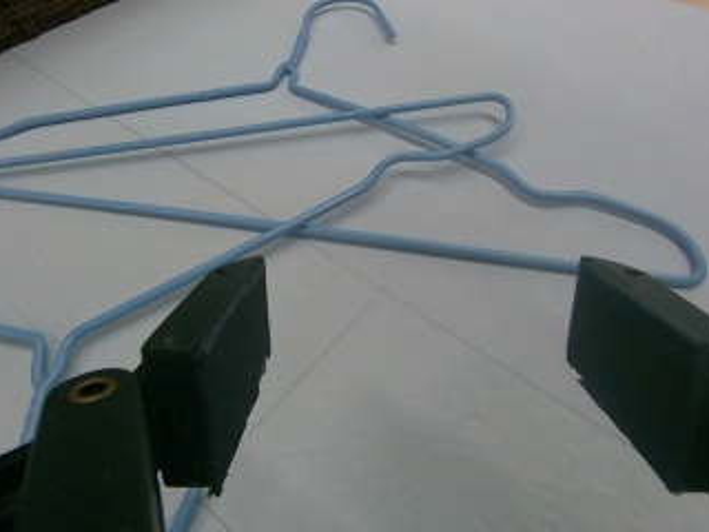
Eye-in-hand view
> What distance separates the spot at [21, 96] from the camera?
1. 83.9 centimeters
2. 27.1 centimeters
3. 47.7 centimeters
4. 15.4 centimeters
2
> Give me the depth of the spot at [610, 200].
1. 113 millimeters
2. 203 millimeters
2
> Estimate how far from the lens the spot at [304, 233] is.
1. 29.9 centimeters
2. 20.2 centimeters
2
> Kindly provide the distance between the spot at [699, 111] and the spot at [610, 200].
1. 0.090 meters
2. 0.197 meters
1
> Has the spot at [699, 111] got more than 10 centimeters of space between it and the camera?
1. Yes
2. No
1
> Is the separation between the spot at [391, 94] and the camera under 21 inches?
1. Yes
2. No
1
